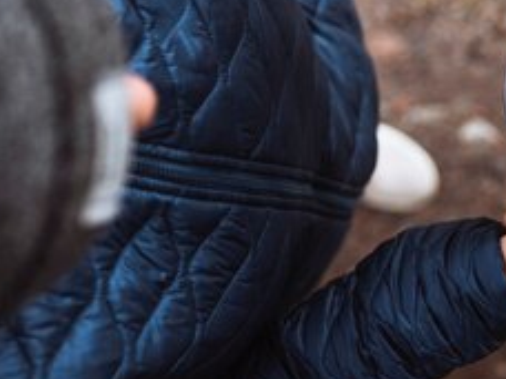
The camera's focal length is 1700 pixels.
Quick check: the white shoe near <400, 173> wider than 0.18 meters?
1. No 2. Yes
1
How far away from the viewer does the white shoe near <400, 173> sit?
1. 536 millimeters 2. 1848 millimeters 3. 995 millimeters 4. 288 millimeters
2
